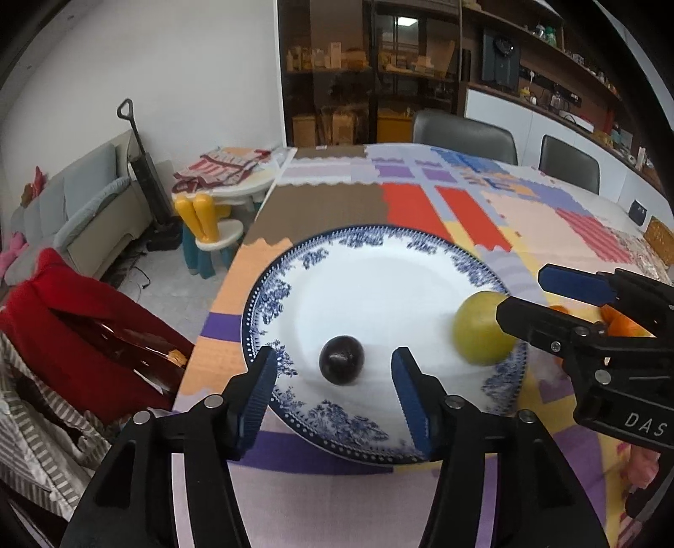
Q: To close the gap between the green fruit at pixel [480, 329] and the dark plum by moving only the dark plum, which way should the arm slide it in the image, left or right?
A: right
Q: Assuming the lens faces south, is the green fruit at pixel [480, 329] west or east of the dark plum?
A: west
